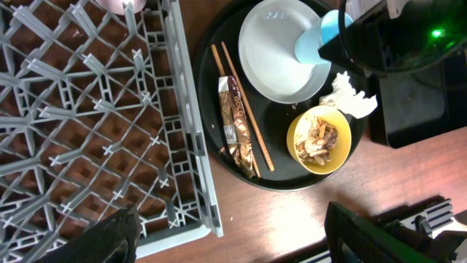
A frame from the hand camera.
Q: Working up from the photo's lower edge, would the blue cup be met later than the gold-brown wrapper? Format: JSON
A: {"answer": "yes"}
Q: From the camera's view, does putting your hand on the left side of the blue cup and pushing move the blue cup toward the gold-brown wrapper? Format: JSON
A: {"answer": "no"}
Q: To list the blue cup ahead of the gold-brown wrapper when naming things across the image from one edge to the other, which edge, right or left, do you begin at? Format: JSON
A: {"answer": "right"}
